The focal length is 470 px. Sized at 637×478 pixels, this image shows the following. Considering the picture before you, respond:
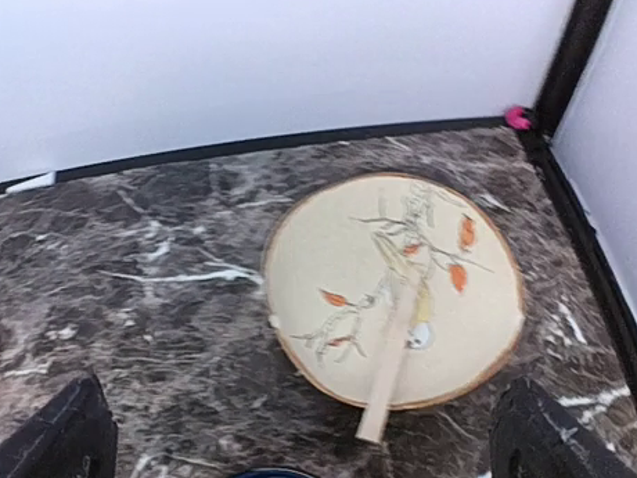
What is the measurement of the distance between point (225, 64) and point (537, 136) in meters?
0.360

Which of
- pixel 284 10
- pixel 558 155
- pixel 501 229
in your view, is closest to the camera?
pixel 284 10

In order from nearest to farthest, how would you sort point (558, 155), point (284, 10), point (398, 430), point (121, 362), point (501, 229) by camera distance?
point (398, 430)
point (121, 362)
point (284, 10)
point (501, 229)
point (558, 155)

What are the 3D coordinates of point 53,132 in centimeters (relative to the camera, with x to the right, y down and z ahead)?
(-25.9, -10.5, 40.8)

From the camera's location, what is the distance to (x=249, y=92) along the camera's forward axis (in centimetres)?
42.8

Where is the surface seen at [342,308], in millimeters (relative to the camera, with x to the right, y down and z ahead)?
(18, 52, 354)

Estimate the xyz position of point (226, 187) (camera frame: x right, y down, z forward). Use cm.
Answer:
(-8.5, -4.7, 43.1)

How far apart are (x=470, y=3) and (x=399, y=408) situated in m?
0.349

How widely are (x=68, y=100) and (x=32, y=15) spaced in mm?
95

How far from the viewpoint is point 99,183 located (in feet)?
1.433

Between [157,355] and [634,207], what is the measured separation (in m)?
0.452

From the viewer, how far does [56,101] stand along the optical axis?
1.252 ft

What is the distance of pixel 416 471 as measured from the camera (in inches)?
11.62

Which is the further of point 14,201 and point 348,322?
point 14,201

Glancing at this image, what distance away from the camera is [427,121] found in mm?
497

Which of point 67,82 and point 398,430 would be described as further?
point 67,82

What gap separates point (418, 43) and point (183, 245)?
0.935 ft

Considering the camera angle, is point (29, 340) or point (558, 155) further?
point (558, 155)

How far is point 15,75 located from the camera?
0.345 meters

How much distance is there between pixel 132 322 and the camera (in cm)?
35.6

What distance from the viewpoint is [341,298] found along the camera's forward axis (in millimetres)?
359

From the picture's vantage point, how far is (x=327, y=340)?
1.107 feet

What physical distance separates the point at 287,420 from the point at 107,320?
0.546 ft
